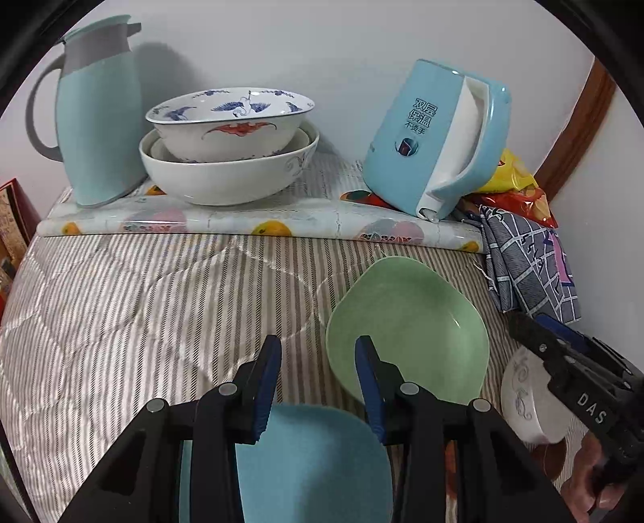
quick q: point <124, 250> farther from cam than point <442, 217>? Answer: No.
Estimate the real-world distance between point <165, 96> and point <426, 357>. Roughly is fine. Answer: 46 cm.
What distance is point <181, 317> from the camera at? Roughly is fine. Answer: 18 cm.
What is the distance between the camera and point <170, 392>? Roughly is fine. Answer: 14 cm.
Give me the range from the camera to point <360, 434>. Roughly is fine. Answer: 12 cm.
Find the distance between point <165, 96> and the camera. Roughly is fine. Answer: 23 cm.
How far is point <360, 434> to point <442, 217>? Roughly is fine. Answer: 28 cm.
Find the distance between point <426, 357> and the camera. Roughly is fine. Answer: 20 cm.
